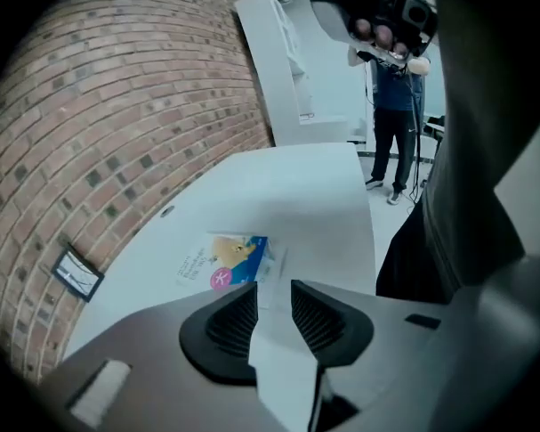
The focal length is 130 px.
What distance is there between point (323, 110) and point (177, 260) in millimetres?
2199

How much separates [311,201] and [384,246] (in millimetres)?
1053

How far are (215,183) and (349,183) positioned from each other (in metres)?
0.407

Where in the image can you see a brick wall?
(120, 104)

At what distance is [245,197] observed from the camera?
0.323m

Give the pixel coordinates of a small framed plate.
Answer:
(75, 274)

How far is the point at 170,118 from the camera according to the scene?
40.6cm

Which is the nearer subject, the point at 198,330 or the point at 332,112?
the point at 198,330

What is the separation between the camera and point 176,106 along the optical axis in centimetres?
41.2

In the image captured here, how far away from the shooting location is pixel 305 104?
4.202 ft

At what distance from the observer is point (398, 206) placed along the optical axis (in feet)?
3.511

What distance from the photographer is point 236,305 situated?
78 mm

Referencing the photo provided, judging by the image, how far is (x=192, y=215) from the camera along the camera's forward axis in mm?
331

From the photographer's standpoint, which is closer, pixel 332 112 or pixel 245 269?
pixel 245 269

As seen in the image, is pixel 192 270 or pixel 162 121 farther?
pixel 162 121

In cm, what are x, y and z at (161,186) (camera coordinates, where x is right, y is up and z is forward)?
(-42.2, 11.4, 43.7)

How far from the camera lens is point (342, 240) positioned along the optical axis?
0.171m

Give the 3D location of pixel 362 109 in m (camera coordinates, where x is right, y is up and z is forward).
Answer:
(1.314, 1.541, 1.378)

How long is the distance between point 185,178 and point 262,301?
59.3cm

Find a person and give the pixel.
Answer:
(390, 123)
